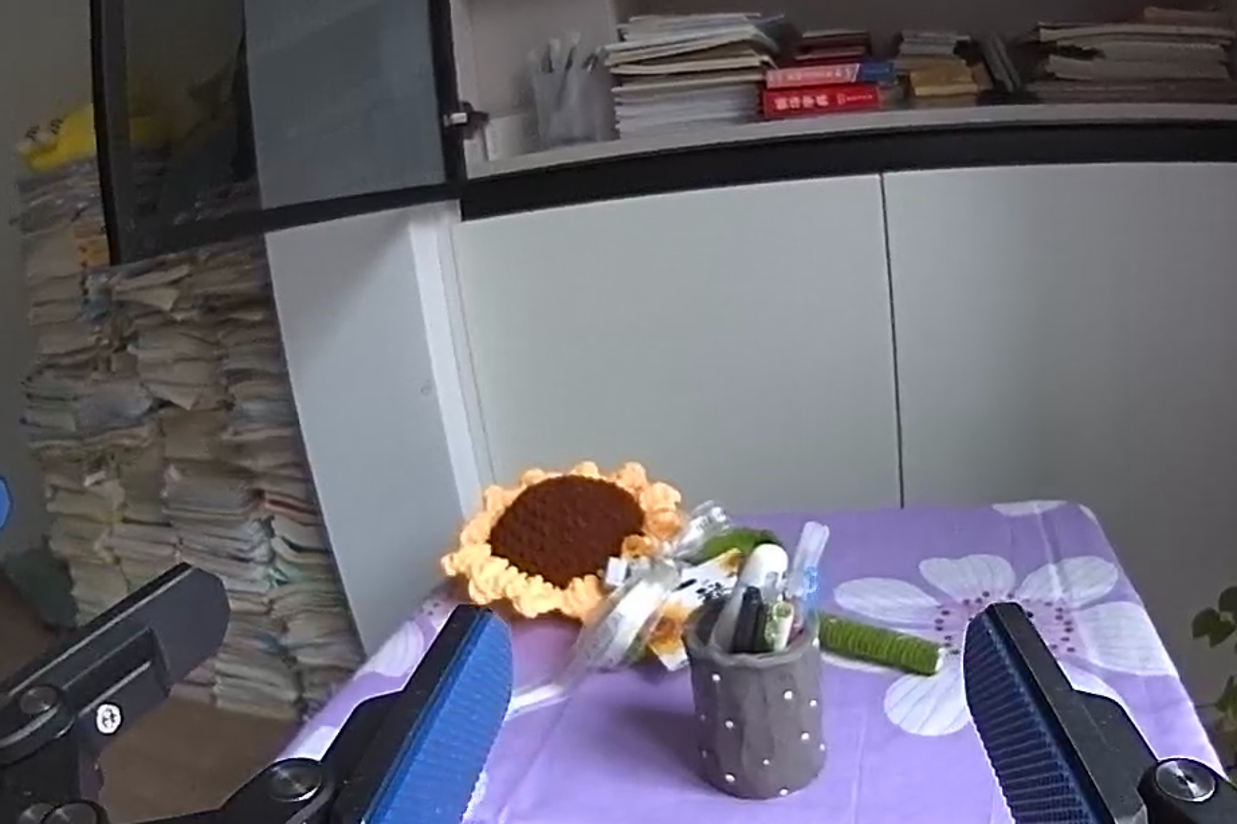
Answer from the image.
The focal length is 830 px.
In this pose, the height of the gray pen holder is 9cm.
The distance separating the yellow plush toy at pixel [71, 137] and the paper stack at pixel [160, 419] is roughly 55cm.
